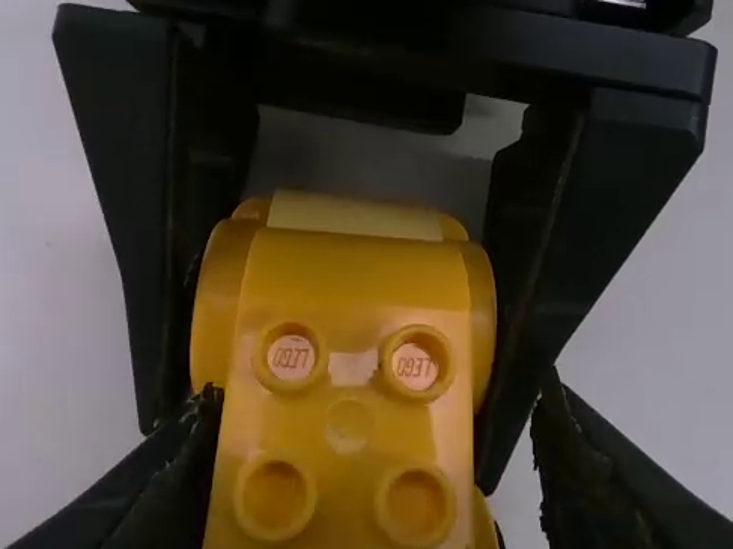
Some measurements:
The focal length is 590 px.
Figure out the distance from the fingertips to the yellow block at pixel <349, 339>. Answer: approx. 1.9 cm
